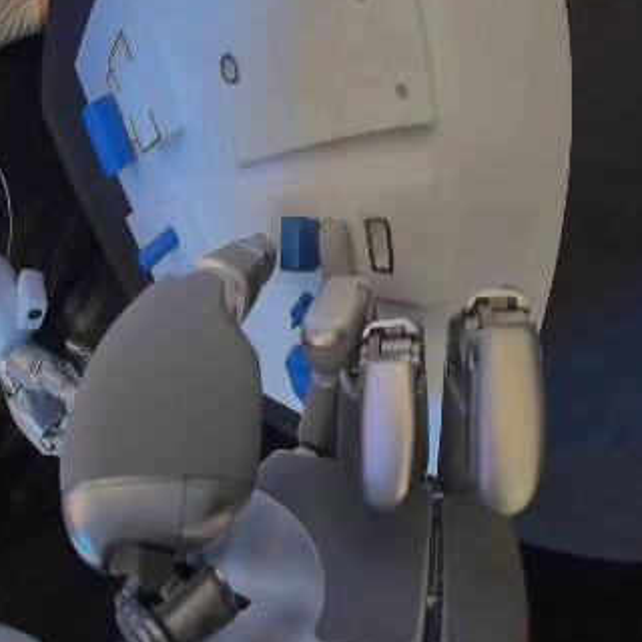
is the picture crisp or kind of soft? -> a bit soft and blurry
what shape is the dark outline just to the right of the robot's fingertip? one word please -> rectangle
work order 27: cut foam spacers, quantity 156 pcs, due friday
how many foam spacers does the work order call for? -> 156 pcs
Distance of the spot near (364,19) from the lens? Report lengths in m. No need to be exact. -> About 0.07 m
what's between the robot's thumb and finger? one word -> block
